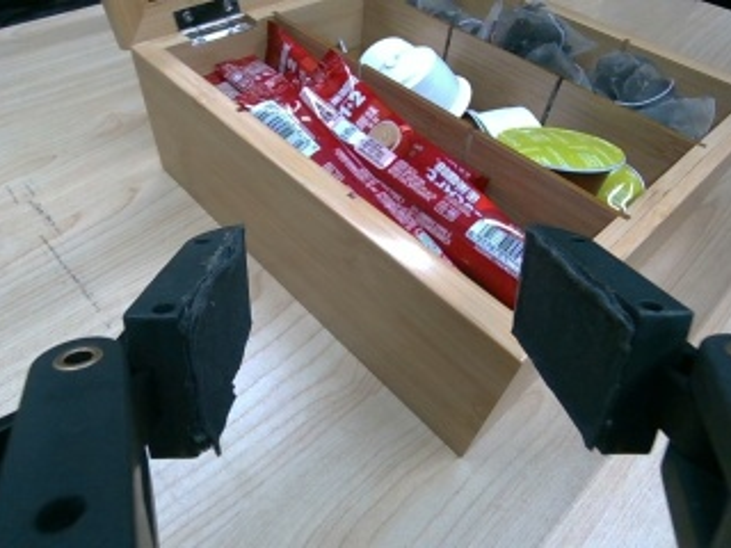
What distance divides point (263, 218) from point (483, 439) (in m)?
0.130

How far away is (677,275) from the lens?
0.266m

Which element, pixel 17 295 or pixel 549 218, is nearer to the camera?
pixel 549 218

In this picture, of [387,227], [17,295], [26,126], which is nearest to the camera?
[387,227]

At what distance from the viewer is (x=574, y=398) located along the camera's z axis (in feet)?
0.292

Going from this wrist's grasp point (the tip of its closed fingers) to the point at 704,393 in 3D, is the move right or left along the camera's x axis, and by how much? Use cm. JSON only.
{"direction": "right", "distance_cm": 3.9}

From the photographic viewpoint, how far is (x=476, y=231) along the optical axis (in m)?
0.195

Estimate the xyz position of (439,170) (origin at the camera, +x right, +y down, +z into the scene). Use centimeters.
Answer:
(3.1, -4.4, 21.2)

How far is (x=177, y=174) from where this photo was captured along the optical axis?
274 millimetres

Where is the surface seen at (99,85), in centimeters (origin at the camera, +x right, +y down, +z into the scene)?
(-18.7, -13.3, 34.1)

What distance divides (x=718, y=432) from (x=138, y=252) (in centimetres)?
24.3

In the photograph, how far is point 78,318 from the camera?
0.218 meters

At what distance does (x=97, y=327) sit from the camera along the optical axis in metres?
0.216

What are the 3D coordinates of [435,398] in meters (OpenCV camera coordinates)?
(0.025, 0.046, 0.183)

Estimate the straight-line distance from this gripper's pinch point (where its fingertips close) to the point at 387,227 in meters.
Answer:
0.058

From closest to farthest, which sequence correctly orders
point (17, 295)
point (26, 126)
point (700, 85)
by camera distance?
point (17, 295)
point (700, 85)
point (26, 126)

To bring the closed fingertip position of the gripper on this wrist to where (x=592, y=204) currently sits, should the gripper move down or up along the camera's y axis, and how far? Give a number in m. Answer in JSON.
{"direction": "up", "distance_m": 0.028}

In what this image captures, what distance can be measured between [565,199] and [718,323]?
0.405 ft

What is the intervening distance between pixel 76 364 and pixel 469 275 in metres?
0.150

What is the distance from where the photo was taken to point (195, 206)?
0.270 meters

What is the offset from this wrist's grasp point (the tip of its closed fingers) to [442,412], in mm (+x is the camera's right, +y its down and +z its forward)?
(21, 49, 73)

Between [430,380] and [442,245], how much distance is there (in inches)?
2.16

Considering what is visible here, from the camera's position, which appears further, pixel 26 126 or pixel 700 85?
pixel 26 126

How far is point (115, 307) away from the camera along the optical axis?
0.733 feet

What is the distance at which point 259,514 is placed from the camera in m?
0.174
